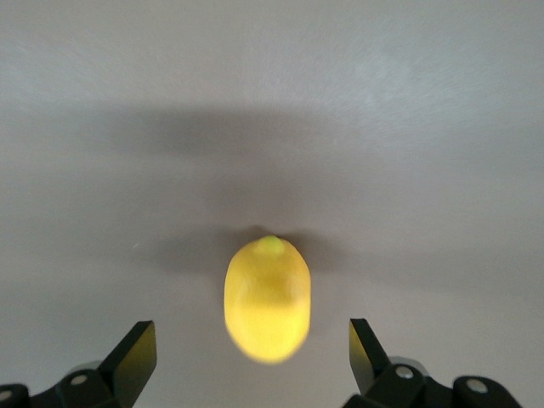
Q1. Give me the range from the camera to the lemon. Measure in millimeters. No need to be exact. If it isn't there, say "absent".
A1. 201

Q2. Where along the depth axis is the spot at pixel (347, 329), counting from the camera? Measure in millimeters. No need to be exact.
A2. 267

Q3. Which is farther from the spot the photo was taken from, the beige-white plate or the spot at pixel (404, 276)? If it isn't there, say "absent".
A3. absent

